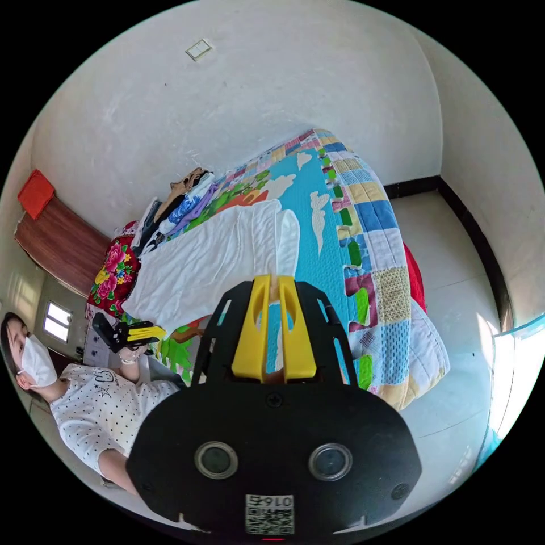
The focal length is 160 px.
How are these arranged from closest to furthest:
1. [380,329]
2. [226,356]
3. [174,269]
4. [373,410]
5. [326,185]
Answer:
[373,410], [226,356], [380,329], [326,185], [174,269]

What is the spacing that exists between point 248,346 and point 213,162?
1.41 m

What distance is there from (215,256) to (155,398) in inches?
29.72

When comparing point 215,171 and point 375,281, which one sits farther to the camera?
point 215,171

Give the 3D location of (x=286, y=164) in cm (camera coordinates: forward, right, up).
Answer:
(64.6, 5.2, 53.9)

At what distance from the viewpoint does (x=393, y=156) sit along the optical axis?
2.951 feet

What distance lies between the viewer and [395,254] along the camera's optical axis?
287 mm

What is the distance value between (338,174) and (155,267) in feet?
3.72

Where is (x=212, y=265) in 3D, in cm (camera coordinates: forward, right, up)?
(48.0, -19.7, 4.2)

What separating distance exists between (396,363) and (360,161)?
67.7 cm

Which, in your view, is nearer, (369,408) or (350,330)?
(369,408)

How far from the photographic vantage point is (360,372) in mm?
218

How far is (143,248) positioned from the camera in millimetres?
1097

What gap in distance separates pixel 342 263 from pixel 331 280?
4.3cm

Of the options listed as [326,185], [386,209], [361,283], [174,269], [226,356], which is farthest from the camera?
[174,269]

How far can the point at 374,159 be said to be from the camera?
3.150ft

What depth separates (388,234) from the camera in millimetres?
314

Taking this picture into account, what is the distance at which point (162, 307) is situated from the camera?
58.6 centimetres

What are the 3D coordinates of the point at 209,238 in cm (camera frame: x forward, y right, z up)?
(58.5, -25.8, 15.9)

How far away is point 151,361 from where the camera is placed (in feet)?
2.78

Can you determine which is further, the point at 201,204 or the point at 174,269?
the point at 201,204

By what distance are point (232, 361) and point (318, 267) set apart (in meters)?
0.31

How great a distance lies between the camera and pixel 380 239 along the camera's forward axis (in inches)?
12.33
